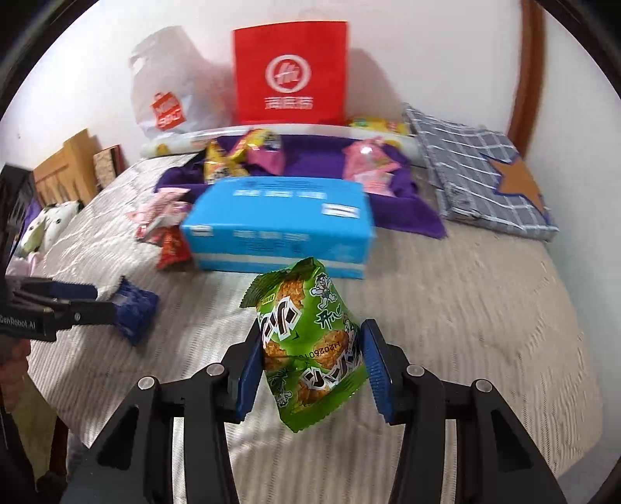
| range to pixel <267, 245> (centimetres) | 18.6 |
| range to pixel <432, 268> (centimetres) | 22.5 |
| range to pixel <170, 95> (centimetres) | 34.8 |
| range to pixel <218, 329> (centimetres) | 17.3 |
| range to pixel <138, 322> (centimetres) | 15.8 |
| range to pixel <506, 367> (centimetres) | 14.6 |
